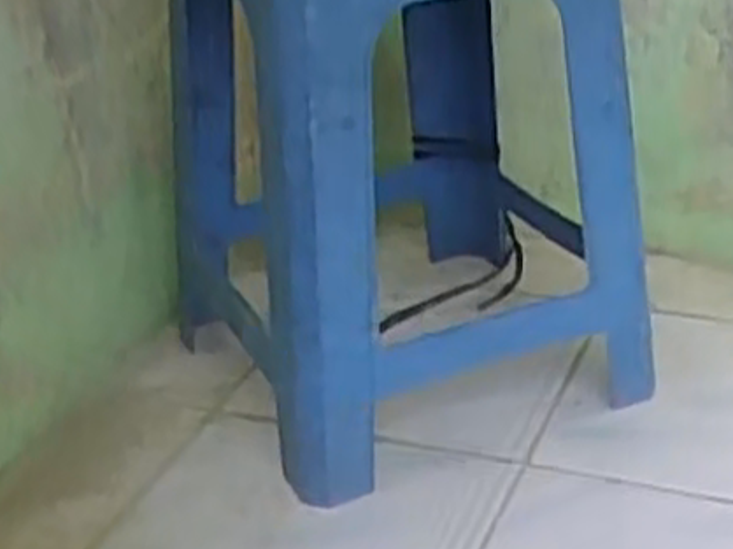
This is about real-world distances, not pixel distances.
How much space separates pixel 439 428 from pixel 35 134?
1.423ft

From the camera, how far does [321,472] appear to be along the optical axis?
3.623ft

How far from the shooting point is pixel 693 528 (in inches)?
40.20

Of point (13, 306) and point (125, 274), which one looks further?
point (125, 274)

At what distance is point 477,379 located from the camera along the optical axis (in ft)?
3.687

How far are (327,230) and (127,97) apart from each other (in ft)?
1.077

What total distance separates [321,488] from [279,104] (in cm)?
33.0

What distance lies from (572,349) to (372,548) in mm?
258

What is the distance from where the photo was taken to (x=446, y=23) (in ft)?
3.648

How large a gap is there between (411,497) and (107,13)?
519 mm

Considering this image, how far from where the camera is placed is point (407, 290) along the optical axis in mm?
1429

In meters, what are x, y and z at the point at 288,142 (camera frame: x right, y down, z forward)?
(-0.059, -0.099, 1.005)

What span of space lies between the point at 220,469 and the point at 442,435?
196 mm

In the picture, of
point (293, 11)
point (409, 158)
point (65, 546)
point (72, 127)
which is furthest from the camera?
point (409, 158)

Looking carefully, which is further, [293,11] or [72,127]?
[72,127]

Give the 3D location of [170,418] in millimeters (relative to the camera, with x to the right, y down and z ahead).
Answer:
(-181, 134, 1214)

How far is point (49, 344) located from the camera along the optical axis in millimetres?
1140

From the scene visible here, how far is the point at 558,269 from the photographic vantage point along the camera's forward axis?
144.7cm

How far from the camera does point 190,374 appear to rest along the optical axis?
50.45 inches

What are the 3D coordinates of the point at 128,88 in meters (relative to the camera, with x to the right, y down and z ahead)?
(-0.227, -0.177, 1.278)

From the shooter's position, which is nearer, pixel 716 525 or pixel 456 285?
pixel 716 525

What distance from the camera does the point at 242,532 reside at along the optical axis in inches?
41.86

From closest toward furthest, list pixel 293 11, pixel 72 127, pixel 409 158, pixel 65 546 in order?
pixel 293 11 → pixel 65 546 → pixel 72 127 → pixel 409 158
